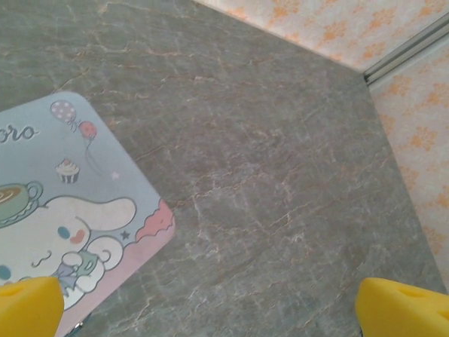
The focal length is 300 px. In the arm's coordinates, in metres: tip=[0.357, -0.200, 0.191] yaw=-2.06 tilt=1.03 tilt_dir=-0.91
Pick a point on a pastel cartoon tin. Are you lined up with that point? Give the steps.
Pastel cartoon tin: at (35, 218)
Where the gripper would land if lowered vertically: (86, 310)
Offset right in the picture ≈ -0.050 m
Offset up in the picture ≈ 0.046 m
Picture right, in the arm's axes = (cos(yaw), sin(yaw)) = (cos(-2.06), sin(-2.06)) = (-0.470, -0.883)
Picture up, in the arm's axes = (-sin(yaw), cos(yaw)) = (0.883, -0.470)
Move = offset right × picture right + offset up × picture up = -0.050 × (-0.470, -0.883) + 0.046 × (0.883, -0.470) = (0.064, 0.023) m
New position = tip + move = (0.357, -0.200) + (0.064, 0.023) = (0.421, -0.177) m
Distance to move = √(0.064² + 0.023²) = 0.068 m
Lined up (within 0.02 m)? 0.068 ≥ 0.02, so no
